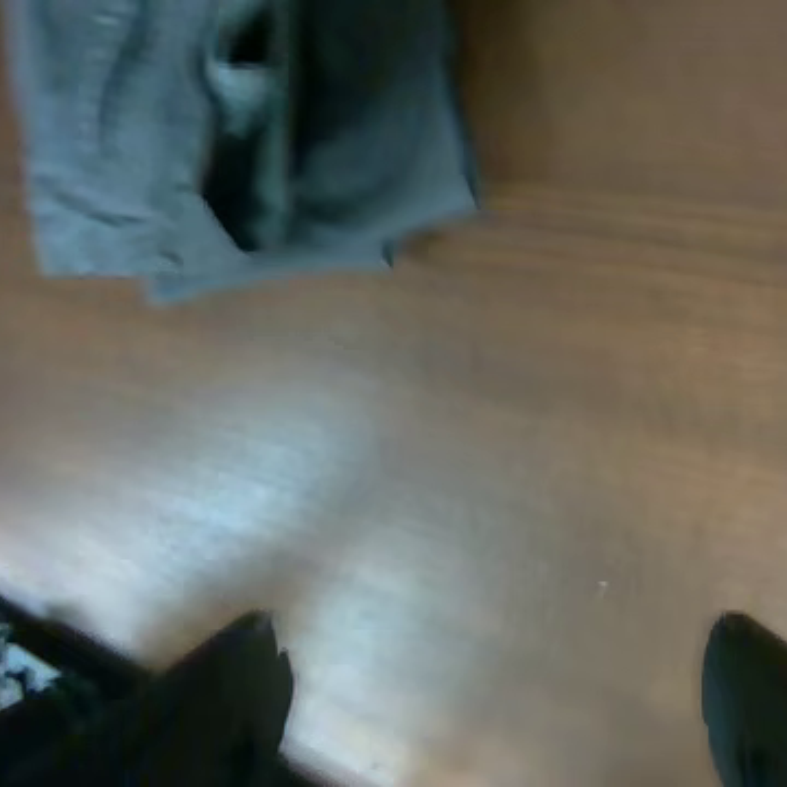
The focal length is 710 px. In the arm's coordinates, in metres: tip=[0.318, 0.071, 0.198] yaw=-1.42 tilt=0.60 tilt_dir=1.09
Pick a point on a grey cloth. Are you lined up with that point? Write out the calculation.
Grey cloth: pixel (243, 132)
Going straight down, the gripper lands at: (751, 441)
Offset right in the picture: about -0.221 m
Offset up in the picture: about 0.133 m
Picture right, in the arm's axes = (cos(yaw), sin(yaw)) = (cos(-1.42), sin(-1.42)) = (0.150, -0.989)
Picture up, in the arm's axes = (-sin(yaw), cos(yaw)) = (0.989, 0.150)
Move = offset right * picture right + offset up * picture up = -0.221 * (0.150, -0.989) + 0.133 * (0.989, 0.150) = (0.098, 0.239) m
Goal = tip + move = (0.318, 0.071) + (0.098, 0.239) = (0.416, 0.310) m
Distance to move = sqrt(0.098^2 + 0.239^2) = 0.258 m
Lined up (within 0.02 m)? 0.258 >= 0.02, so no
